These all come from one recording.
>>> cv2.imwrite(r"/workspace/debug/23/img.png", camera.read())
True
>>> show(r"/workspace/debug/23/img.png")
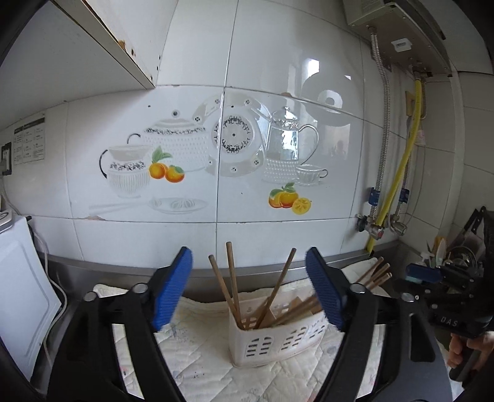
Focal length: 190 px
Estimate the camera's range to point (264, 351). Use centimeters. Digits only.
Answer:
24.3
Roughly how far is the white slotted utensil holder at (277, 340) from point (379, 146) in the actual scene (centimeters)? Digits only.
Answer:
50.4
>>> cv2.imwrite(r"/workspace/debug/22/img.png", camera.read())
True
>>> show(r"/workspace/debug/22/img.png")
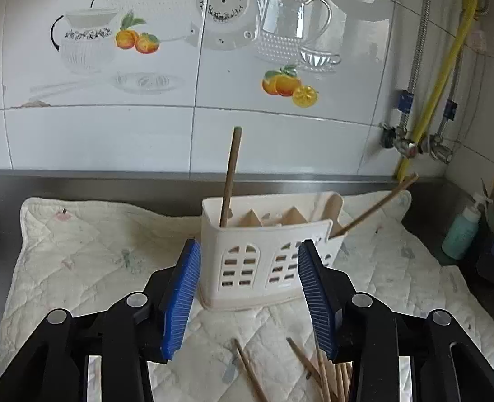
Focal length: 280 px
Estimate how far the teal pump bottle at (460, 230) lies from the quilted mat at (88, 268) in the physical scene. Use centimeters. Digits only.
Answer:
73.5
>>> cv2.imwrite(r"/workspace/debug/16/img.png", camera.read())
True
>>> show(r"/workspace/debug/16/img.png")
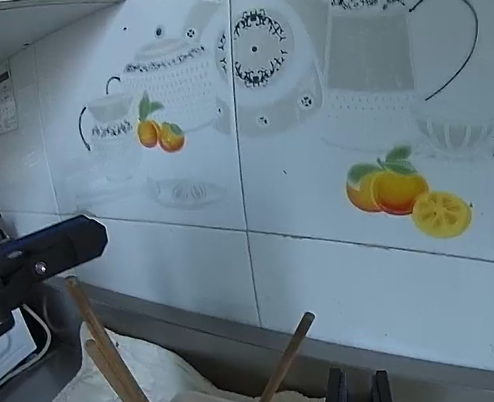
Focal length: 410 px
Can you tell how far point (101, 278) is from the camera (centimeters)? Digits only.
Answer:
55.7
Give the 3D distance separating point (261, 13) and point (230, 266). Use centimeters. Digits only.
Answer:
24.3
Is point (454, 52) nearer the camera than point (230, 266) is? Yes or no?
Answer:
yes
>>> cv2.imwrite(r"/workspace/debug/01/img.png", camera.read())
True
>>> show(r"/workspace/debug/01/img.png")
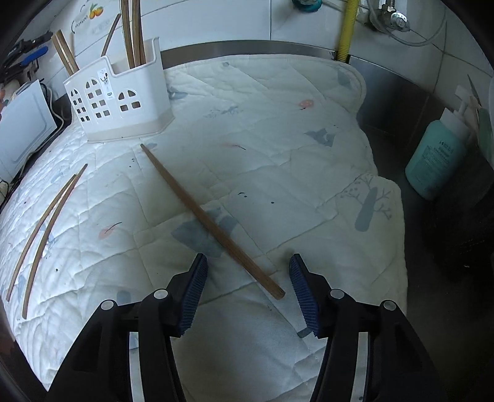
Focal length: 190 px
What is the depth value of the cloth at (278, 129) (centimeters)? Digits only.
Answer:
22.6
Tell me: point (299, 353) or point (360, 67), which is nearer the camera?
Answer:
point (299, 353)
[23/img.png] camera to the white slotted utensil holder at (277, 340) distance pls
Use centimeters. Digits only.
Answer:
23.7
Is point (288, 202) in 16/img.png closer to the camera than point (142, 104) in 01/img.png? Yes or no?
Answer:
no
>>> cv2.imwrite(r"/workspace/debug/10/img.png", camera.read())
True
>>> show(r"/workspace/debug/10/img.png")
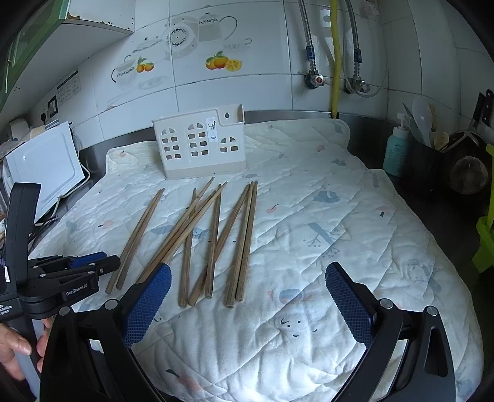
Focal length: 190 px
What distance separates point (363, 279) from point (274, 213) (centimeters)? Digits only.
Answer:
15.2
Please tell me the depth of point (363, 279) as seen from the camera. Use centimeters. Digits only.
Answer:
16.0
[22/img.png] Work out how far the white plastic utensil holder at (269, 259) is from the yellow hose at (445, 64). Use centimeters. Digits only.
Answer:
48.5
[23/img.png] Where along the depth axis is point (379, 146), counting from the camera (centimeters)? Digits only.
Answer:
40.8
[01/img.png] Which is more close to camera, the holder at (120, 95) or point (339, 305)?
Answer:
point (339, 305)
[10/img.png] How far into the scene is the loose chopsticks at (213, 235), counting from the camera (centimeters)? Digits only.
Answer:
23.3
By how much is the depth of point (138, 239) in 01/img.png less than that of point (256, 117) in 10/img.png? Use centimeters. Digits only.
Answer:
36.5
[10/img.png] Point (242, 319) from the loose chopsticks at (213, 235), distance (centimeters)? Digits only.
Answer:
11.4
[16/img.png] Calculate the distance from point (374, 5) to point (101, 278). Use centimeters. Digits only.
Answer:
48.1
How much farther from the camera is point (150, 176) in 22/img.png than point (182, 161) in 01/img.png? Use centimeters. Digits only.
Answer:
23.0
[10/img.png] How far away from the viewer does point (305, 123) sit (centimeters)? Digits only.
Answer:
48.2
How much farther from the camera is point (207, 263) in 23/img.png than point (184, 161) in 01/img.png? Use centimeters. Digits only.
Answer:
19.0
